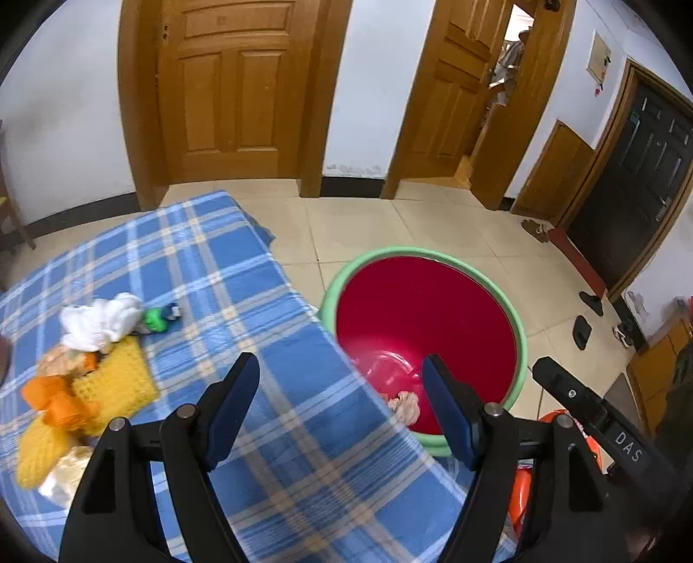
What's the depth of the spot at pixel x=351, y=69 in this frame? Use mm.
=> Maybe 842mm.
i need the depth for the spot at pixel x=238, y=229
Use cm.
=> Approximately 28.7cm.
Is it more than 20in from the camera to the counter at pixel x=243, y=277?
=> No.
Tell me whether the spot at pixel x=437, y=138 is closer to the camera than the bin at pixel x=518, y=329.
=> No.
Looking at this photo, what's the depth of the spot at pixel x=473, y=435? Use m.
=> That's 0.064m.
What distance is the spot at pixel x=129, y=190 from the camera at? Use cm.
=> Estimated at 96.3cm.
